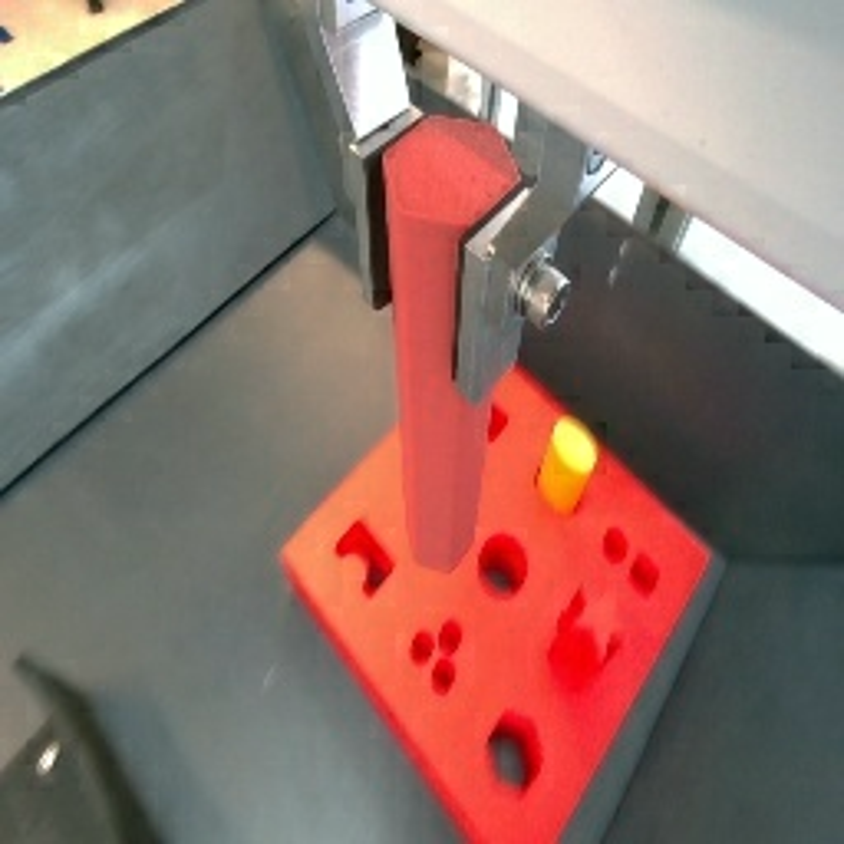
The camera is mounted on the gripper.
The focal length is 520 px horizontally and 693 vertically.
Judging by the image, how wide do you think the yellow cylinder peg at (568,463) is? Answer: 1.3 inches
